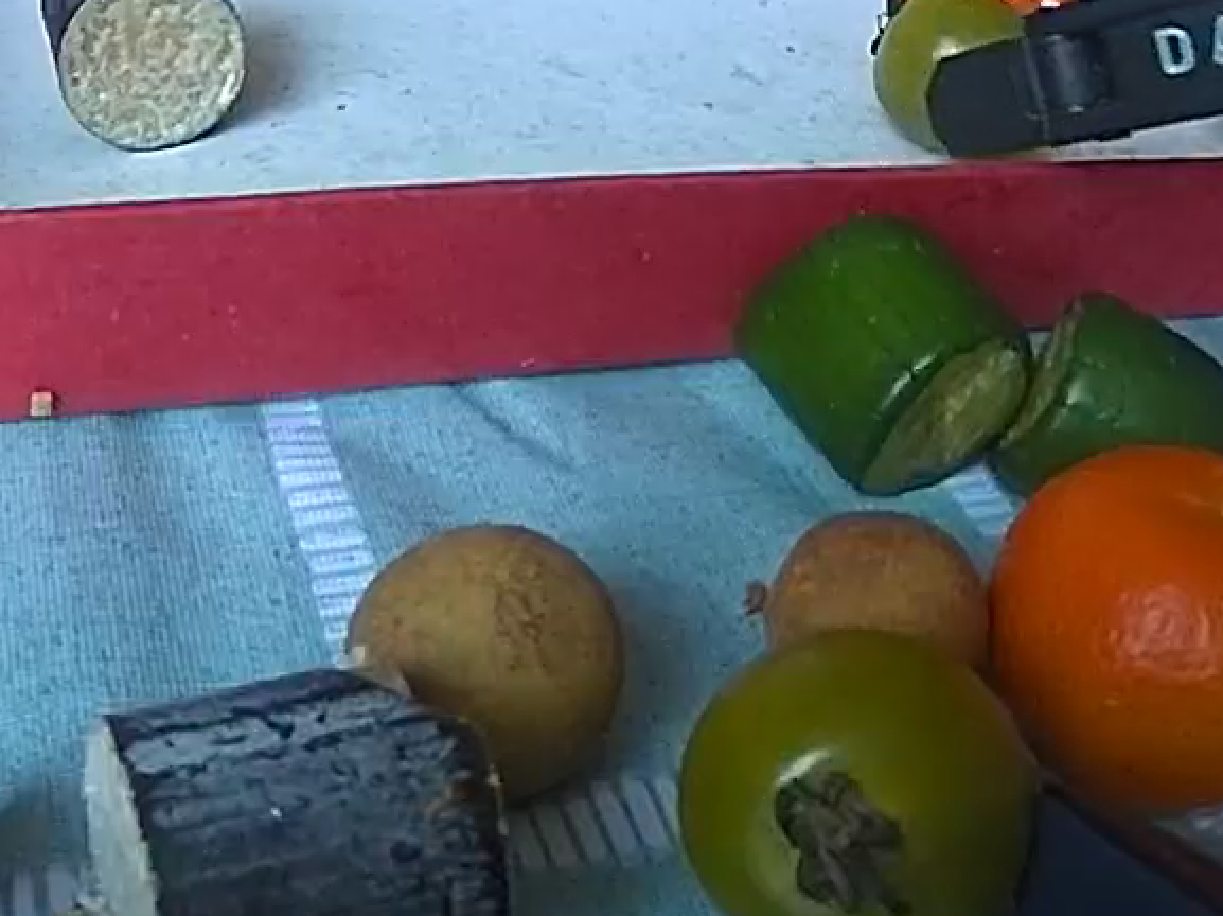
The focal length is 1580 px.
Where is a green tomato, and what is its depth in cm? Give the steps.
Pixel: (855, 777)
Edge pixels: (716, 902), (1003, 711)
Size in pixels = √((1003 − 716)² + (902 − 711)²) = 345 px
Actual size ≈ 3.2 cm
Distance = focal length × actual size ÷ size in pixels = 1580 × 3.2 ÷ 345 = 14.7 cm
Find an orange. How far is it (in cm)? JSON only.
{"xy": [1173, 605], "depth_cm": 15.6}
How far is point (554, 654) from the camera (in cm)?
15.7
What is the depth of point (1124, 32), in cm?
19.8
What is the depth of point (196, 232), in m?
0.200
